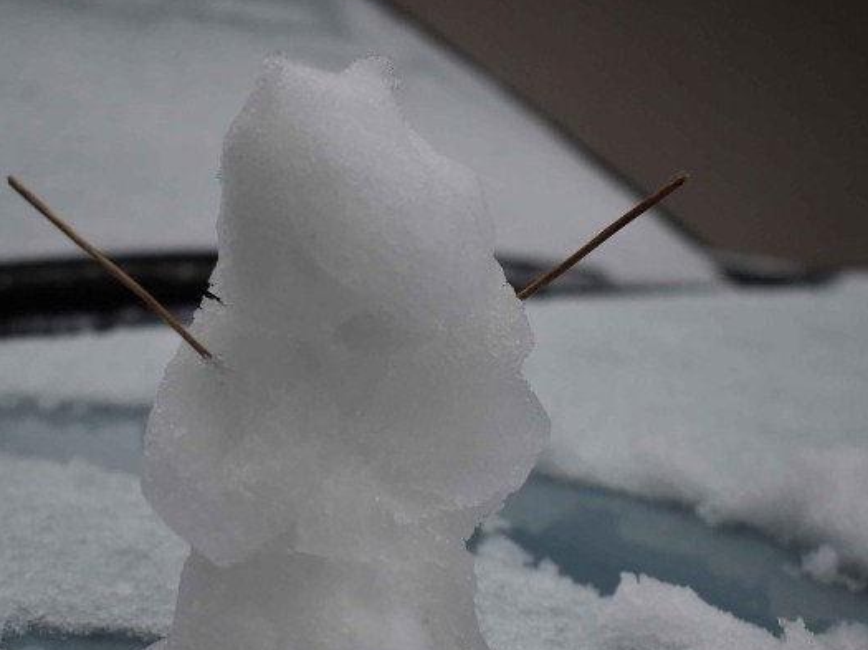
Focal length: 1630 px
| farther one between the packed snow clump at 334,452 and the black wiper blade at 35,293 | The black wiper blade |
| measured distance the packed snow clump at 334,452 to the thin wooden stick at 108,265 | 2.7 inches |
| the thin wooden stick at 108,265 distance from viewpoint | 15.0 inches |
